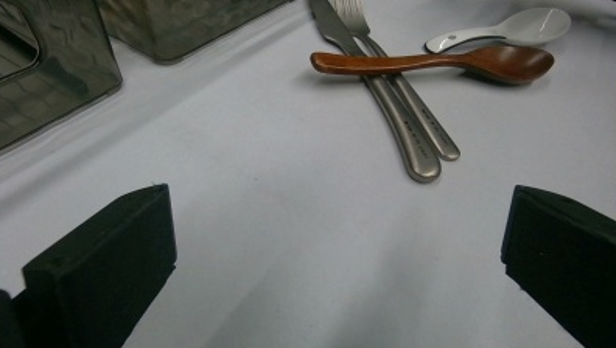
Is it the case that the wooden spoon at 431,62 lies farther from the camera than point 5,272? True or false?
true

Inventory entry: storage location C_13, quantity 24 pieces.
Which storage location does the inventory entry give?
The storage location is C_13.

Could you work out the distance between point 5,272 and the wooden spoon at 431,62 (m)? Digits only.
0.246

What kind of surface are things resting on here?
They are resting on a plain, smooth, whitish surface.

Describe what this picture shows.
A wooden spoon lies across a metal knife and fork, with a white spoon beside them, grey see-through containers at the top left and two dark gripper fingers in front.

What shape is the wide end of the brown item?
It is oval.

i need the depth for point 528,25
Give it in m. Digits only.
0.288

